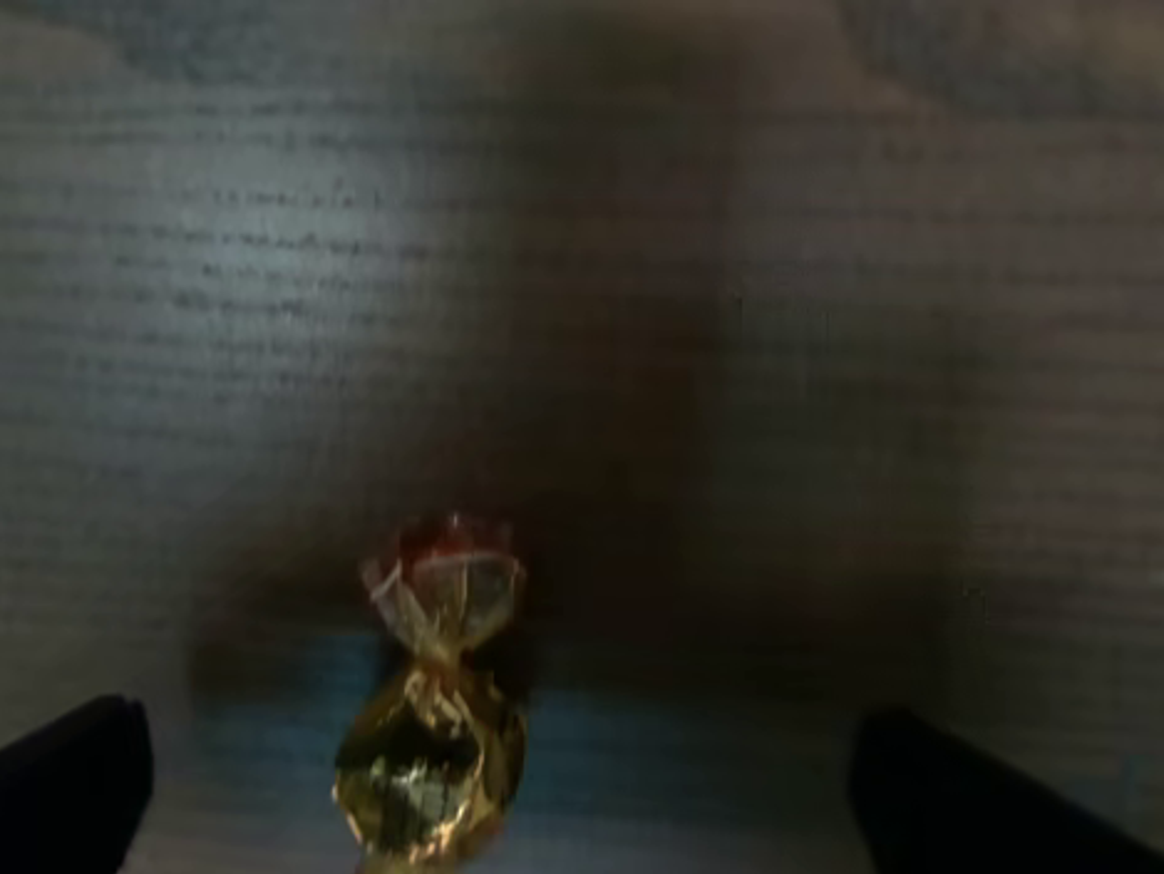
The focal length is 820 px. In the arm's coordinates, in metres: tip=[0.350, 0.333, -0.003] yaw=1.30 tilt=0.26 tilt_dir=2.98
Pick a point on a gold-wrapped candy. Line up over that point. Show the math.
Gold-wrapped candy: at (433, 741)
Spot straight below the gripper: (511, 704)
Error right in the image ~ -0.009 m
Error up in the image ~ -0.001 m
Image right, in the arm's axes = (cos(yaw), sin(yaw)) = (cos(1.30), sin(1.30)) = (0.267, 0.964)
Image up, in the arm's axes = (-sin(yaw), cos(yaw)) = (-0.964, 0.267)
Move = error right * image right + error up * image up = -0.009 * (0.267, 0.964) + (-0.001) * (-0.964, 0.267) = (-0.001, -0.009) m
Goal = tip + move = (0.350, 0.333) + (-0.001, -0.009) = (0.349, 0.324) m
Distance to move = sqrt((-0.001)**2 + (-0.009)**2) = 0.009 m
Already lined up (within 0.02 m)? 0.009 < 0.02, so yes
